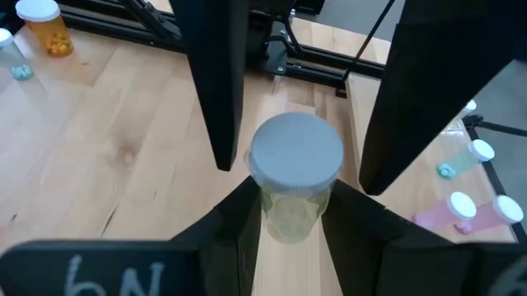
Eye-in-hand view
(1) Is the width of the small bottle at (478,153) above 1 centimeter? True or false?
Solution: true
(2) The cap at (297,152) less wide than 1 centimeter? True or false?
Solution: false
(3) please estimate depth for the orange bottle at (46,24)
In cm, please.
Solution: 34.8
